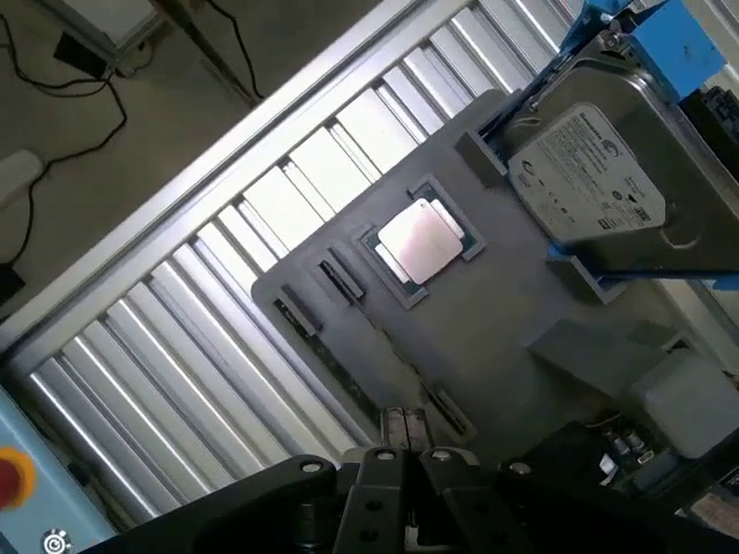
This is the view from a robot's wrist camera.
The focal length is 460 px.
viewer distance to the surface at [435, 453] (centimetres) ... 11.2
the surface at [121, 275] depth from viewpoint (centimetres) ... 30.2
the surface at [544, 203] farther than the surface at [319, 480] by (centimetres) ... 16.1
